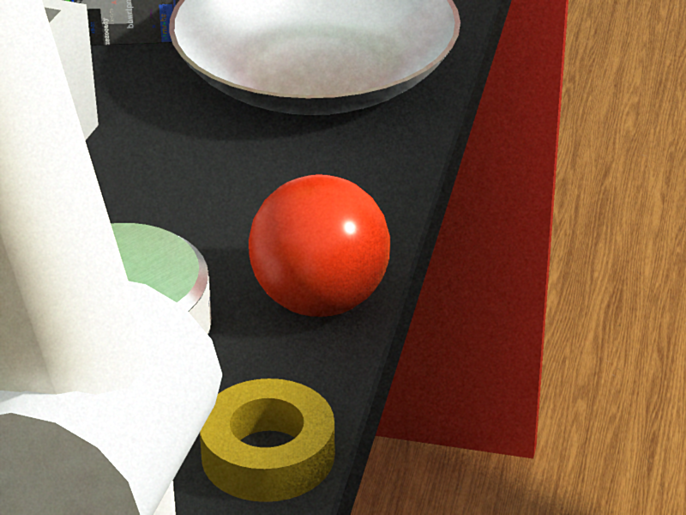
Checking: how far is the bowl near column 314, row 49 from my camera right now in cm? Answer in a sentence. I'd say 109.8cm.
From where this photo was taken, how far away is the ball near column 319, row 245 in cm? Tell me briefly. Approximately 86.1cm.
Which object, the point at column 117, row 163 or the point at column 431, row 348, has more distance to the camera? Tell me briefly. The point at column 431, row 348, I'd say.
Depth estimate for the point at column 64, row 114, please. Use cm. Answer in a sentence. It's about 56.1cm away.
Of the point at column 69, row 130 and the point at column 447, row 5, which sits deeper in the scene? Answer in a sentence. The point at column 447, row 5, it's more distant.
Say which is nearer to the lens: the point at column 261, row 215 or the point at column 33, row 21. Answer in a sentence. The point at column 33, row 21 is closer.
